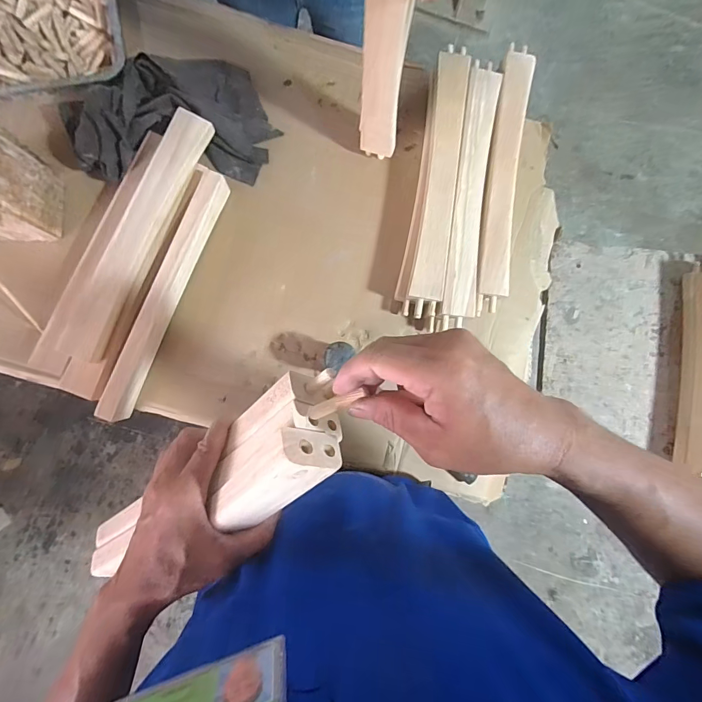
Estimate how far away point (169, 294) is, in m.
0.553
